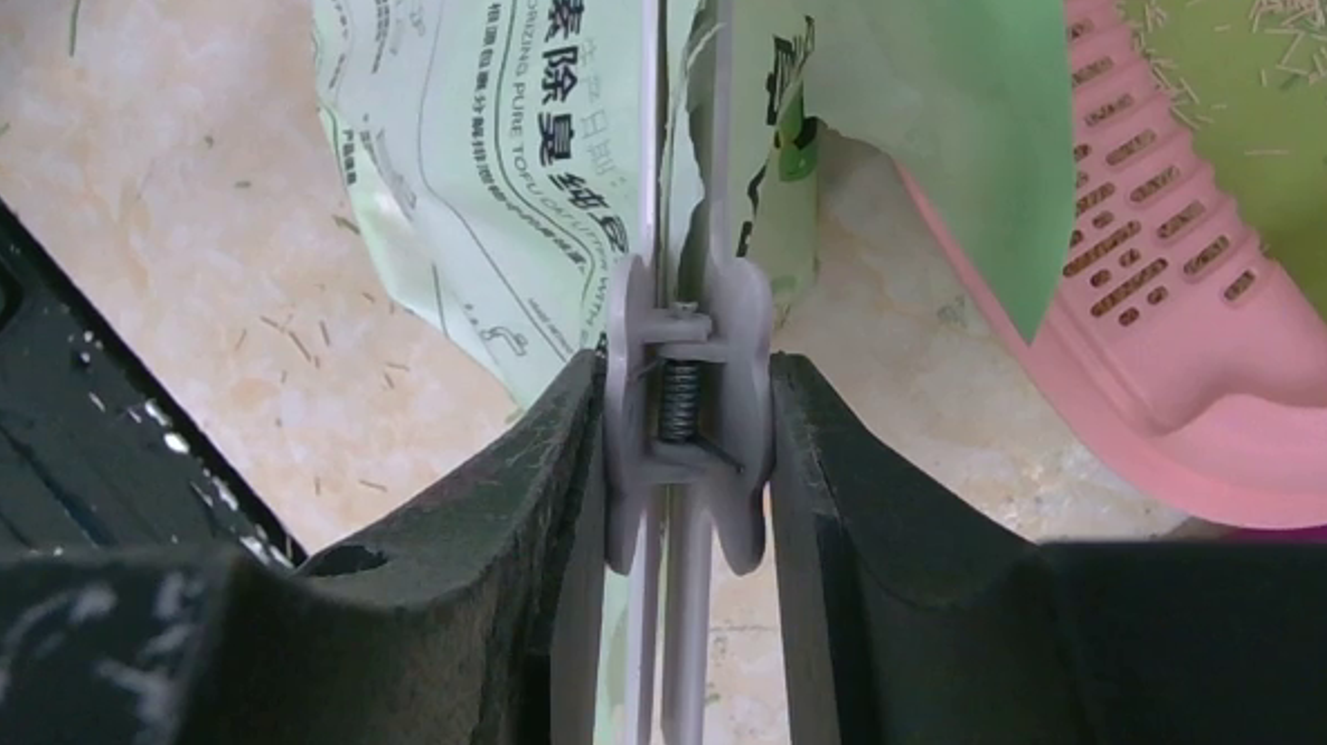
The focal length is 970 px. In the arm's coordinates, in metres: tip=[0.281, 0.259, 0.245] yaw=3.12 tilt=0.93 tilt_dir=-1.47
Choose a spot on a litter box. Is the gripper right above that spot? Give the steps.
Litter box: pixel (1296, 385)
Spot straight below the gripper: (702, 370)
Error right in the picture: about 0.137 m
Error up in the picture: about -0.012 m
Picture right, in the arm's axes = (cos(yaw), sin(yaw)) = (cos(3.12), sin(3.12)) = (-1.000, 0.022)
Picture up, in the arm's axes = (-sin(yaw), cos(yaw)) = (-0.022, -1.000)
Move = error right * picture right + error up * picture up = 0.137 * (-1.000, 0.022) + (-0.012) * (-0.022, -1.000) = (-0.137, 0.015) m
New position = tip + move = (0.281, 0.259) + (-0.137, 0.015) = (0.144, 0.274) m
Distance to move = sqrt((-0.137)^2 + 0.015^2) = 0.138 m
Lined up (within 0.02 m)? 0.138 >= 0.02, so no
